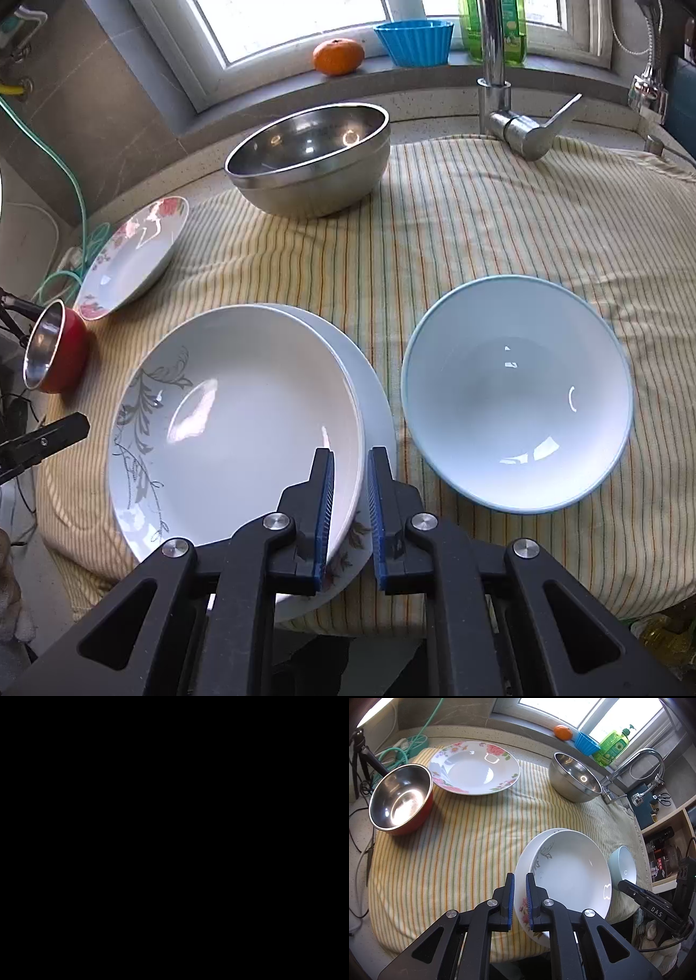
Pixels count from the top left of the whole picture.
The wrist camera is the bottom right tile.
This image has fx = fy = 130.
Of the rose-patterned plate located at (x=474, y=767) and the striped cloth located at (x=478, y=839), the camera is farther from the rose-patterned plate.
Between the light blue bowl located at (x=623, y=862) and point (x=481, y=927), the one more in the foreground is point (x=481, y=927).
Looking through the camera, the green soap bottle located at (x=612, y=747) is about thirty-five centimetres away.
